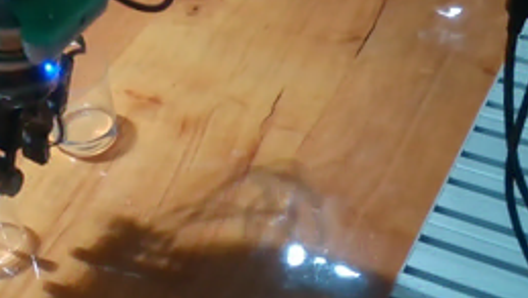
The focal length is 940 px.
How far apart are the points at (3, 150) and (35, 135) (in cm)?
6.2
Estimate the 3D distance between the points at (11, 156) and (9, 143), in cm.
2.0
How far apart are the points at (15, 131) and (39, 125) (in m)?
0.058
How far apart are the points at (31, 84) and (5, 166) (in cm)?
10.2
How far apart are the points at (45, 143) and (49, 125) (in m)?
0.022
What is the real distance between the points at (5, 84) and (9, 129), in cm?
6.7
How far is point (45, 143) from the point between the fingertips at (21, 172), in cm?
3.6
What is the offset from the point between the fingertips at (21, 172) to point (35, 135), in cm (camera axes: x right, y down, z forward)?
1.6, -3.3, -1.3
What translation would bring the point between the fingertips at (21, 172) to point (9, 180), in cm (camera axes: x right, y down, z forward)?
-0.1, 0.9, -3.9
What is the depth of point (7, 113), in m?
0.759
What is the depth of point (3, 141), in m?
0.792
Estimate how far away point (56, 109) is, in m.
0.838
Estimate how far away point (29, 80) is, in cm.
72.0
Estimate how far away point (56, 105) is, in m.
0.836
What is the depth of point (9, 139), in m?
0.779
